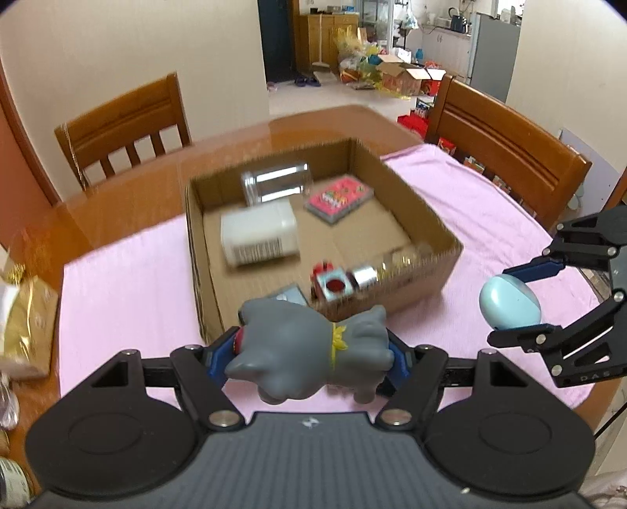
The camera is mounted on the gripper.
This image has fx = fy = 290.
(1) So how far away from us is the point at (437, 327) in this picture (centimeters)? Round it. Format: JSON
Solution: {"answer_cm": 29}
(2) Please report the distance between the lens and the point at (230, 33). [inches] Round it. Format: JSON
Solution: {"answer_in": 56}
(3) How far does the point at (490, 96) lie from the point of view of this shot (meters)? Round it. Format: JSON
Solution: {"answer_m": 0.46}
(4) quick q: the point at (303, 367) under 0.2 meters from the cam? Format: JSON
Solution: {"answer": true}
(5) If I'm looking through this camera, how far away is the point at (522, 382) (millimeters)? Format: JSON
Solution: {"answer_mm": 65}
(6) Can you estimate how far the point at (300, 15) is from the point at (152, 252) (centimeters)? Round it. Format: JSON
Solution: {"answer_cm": 383}
